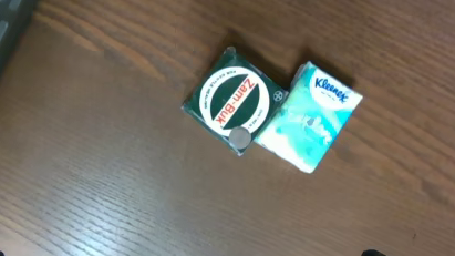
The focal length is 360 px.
Can you estimate how wide the teal tissue pack actually is, in cm? 4.7
If I'm looking through this camera, how far away is the teal tissue pack, in cm? 28.0
length the teal tissue pack please
In cm, please. 7.4
